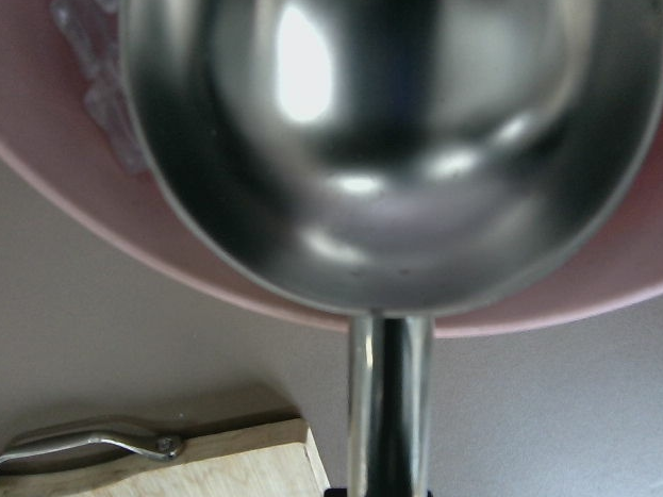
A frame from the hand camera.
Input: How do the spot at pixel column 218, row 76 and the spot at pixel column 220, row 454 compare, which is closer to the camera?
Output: The spot at pixel column 218, row 76.
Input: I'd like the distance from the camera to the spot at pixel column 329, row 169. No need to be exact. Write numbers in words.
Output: Nine centimetres.
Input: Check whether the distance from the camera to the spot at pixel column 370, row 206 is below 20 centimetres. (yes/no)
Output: Yes.
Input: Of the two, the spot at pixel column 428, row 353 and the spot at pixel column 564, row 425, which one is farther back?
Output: The spot at pixel column 564, row 425.
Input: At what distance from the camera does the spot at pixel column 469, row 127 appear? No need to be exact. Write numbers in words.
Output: Nine centimetres.
